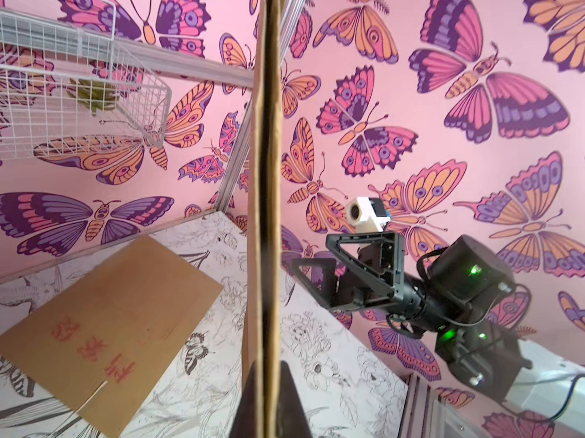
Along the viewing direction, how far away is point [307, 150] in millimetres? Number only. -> 744
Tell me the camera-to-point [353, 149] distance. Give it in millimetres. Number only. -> 682
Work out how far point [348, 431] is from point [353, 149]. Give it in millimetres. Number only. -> 573
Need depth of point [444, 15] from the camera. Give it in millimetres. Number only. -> 548
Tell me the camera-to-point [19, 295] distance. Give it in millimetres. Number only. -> 438
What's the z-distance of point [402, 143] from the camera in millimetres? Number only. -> 628
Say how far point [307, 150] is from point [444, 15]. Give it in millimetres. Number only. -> 369
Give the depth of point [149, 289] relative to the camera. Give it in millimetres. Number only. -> 563
